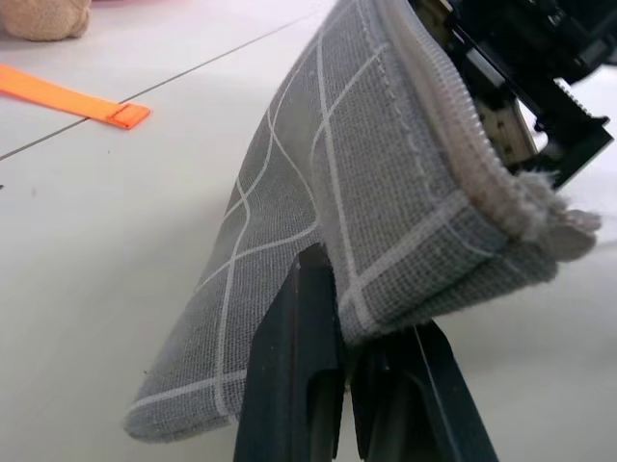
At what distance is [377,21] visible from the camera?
9.1cm

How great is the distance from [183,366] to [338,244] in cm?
5.1

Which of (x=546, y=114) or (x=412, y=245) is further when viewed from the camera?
(x=546, y=114)

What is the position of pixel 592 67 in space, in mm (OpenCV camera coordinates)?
(100, -58, 132)

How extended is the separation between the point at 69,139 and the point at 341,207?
0.893 feet

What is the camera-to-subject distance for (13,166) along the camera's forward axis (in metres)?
0.243

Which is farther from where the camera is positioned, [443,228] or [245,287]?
[245,287]

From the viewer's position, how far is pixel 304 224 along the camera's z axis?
109mm

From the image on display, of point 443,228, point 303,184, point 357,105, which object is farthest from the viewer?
point 303,184

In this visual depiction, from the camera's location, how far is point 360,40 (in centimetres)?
9.4

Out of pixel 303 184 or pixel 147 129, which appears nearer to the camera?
pixel 303 184

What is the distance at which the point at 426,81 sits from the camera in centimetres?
6.8

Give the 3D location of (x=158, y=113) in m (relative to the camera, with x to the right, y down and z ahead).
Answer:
(-0.121, -0.097, 0.307)

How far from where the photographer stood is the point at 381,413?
0.201 feet

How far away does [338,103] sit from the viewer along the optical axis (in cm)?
9.1

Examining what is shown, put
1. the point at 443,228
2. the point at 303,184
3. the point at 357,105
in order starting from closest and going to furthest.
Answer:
the point at 443,228 < the point at 357,105 < the point at 303,184

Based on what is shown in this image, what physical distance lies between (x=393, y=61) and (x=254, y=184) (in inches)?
3.43

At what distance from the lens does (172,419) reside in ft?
0.282

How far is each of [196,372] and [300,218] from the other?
50 millimetres

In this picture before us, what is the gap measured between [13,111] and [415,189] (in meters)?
0.339

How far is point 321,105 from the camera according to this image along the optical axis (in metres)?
0.101

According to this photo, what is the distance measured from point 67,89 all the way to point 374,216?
0.346 meters

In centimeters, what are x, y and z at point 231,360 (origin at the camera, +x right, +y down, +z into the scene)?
(-1.7, 2.8, 8.3)
